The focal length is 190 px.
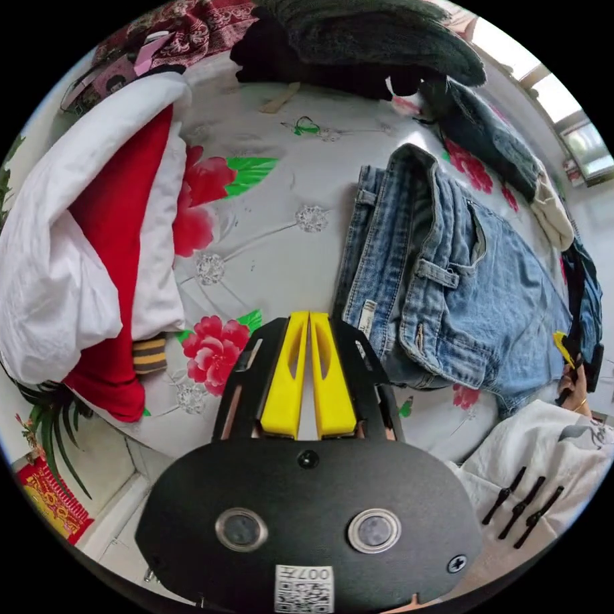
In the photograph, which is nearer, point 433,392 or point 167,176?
point 167,176

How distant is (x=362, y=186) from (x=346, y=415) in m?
0.194

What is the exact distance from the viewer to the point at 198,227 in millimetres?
169

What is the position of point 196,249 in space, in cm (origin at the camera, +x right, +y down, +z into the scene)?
(-11.2, -5.8, 16.8)

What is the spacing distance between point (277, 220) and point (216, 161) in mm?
119

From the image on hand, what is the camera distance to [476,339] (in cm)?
13.7

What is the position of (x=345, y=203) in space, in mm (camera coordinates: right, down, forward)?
(41, -111, 183)

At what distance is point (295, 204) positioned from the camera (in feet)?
0.587

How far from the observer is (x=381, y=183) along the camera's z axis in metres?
0.161

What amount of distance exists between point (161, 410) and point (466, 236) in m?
0.388

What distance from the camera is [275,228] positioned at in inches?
6.94

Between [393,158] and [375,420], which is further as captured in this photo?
[393,158]

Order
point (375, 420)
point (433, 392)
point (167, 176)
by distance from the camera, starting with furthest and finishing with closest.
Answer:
point (433, 392), point (167, 176), point (375, 420)

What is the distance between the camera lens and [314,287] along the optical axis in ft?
0.580

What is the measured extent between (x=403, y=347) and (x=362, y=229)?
4.55 inches

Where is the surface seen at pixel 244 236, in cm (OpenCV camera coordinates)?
(-6.1, -6.9, 17.3)

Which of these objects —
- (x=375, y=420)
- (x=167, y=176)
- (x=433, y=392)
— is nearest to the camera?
(x=375, y=420)

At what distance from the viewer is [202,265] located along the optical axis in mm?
169

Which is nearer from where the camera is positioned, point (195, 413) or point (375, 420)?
point (375, 420)

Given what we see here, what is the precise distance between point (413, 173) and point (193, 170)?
25.0 centimetres

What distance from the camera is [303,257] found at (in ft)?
0.582

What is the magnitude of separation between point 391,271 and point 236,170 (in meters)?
0.199

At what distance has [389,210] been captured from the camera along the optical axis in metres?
0.155
